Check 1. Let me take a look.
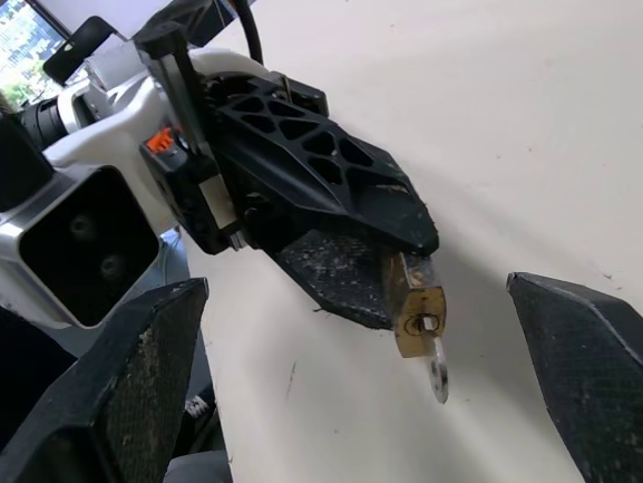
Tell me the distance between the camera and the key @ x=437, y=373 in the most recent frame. around 4.0 inches
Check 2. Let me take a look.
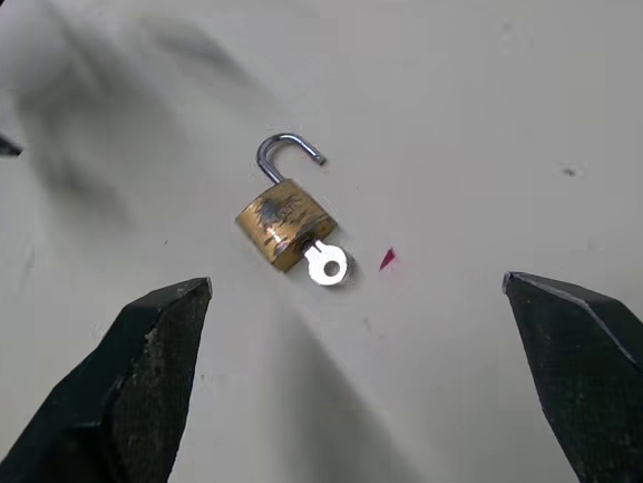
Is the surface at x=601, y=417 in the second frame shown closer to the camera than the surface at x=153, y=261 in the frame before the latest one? yes
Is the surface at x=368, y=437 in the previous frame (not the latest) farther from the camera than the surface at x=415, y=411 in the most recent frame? yes
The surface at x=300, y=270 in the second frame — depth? around 5.7 inches
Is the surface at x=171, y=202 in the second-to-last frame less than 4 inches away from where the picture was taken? no
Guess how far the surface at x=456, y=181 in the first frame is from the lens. around 8.8 inches
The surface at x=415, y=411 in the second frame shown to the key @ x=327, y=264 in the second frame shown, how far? around 2.0 inches
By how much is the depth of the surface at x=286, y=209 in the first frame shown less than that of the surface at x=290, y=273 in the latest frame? 1.2 inches
